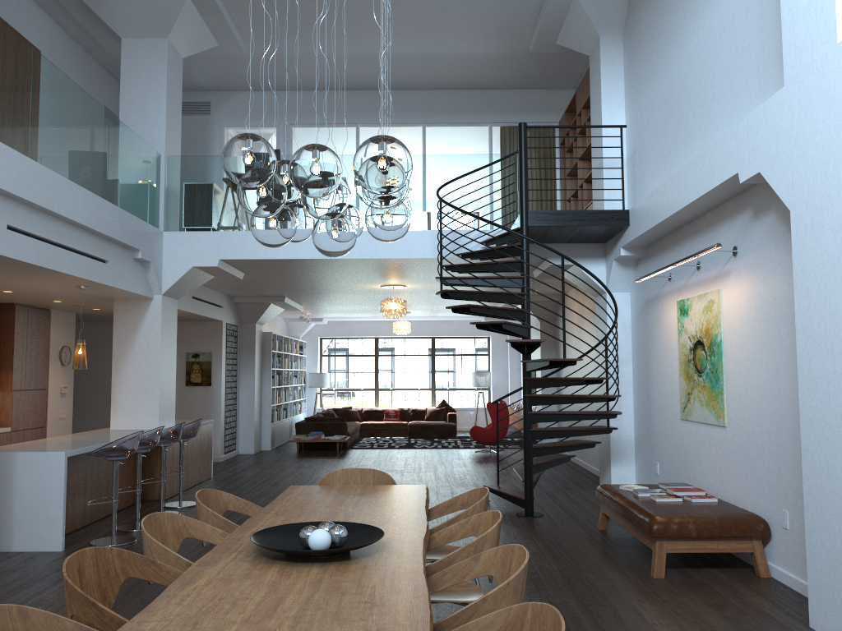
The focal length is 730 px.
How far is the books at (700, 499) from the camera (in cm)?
616.5
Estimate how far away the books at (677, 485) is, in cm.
681.3
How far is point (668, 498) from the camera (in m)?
6.17
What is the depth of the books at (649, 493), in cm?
645.5
